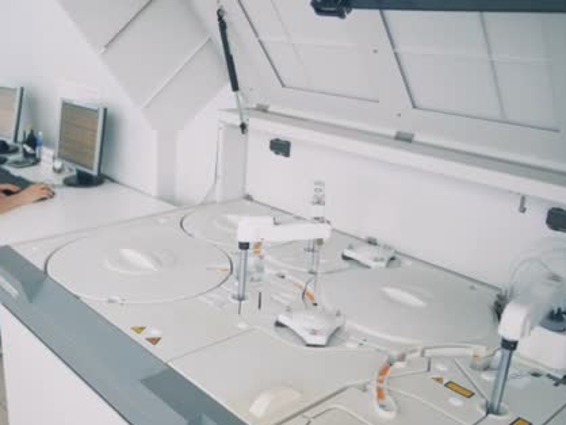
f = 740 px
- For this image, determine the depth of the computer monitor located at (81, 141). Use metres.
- That's 3.424 m.
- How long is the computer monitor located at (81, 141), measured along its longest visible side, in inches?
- Probably 15.1 in.
